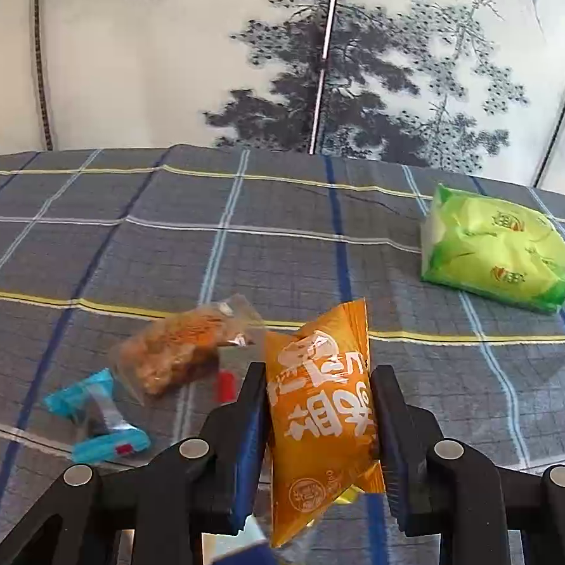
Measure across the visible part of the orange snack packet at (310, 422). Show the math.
Physical size ~ 2.7 cm
Edge pixels: (272, 424), (375, 421)
Apparent size = sqrt((375 - 272)**2 + (424 - 421)**2) = 103 px
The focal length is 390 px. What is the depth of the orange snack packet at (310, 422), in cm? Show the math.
Depth = focal length * physical size / apparent size = 390 * 2.7 / 103 = 10.2 cm
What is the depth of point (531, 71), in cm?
56.8
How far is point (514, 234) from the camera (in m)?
0.304
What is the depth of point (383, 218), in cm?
38.9
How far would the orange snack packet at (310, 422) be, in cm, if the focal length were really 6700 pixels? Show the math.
Depth = focal length * physical size / apparent size = 6700 * 2.7 / 103 = 175.6 cm
